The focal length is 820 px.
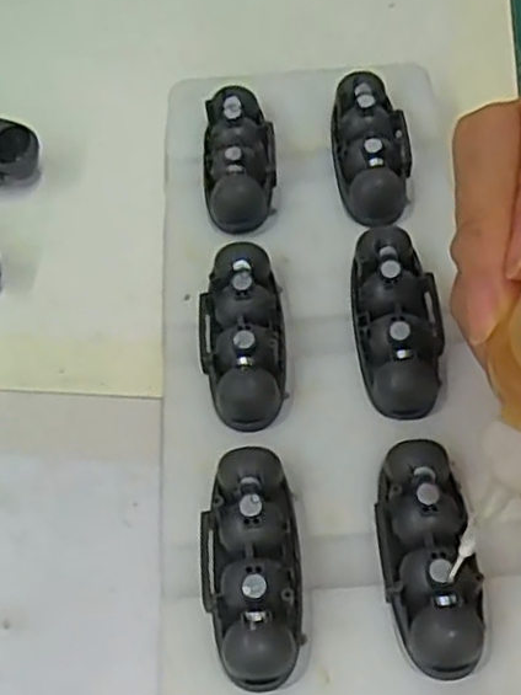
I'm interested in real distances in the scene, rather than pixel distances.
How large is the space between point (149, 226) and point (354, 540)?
147 mm

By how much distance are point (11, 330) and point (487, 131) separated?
17.5 centimetres

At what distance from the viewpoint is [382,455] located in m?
0.234

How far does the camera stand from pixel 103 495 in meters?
0.253

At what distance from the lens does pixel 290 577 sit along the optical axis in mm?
206

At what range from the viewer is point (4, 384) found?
0.279m

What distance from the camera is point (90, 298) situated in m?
0.298

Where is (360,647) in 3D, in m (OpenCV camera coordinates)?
(0.026, 0.077, 0.204)

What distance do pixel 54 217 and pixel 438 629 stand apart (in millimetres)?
213

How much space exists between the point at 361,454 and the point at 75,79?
8.87 inches

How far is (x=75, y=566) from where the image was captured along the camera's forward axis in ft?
0.789

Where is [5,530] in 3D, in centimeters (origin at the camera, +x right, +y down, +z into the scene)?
(-7.7, 5.6, 24.8)

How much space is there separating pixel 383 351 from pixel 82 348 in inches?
4.17

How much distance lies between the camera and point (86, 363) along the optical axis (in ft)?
0.923

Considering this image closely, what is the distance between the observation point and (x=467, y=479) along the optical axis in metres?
0.229

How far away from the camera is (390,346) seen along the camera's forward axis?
240mm

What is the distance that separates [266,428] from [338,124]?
0.119 meters

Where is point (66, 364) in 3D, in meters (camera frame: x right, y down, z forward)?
(-0.065, 0.007, 0.281)
